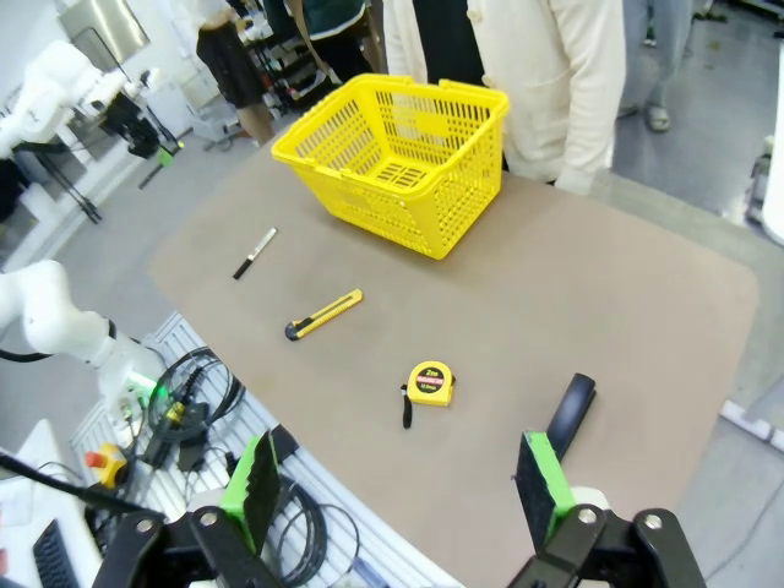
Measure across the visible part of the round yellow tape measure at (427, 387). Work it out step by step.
Actual size ~ 7.6 cm
Edges: (404, 401), (452, 373)
Size in pixels = sqrt((452 - 404)**2 + (401 - 373)**2) = 56 px
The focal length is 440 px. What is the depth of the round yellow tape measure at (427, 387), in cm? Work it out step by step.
Distance from the camera = focal length * actual size / size in pixels = 440 * 7.6 / 56 = 59.7 cm
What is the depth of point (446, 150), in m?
0.789
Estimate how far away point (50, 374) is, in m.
2.374
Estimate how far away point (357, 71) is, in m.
2.125
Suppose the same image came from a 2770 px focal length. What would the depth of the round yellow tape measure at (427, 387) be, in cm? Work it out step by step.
Distance from the camera = focal length * actual size / size in pixels = 2770 * 7.6 / 56 = 375.9 cm
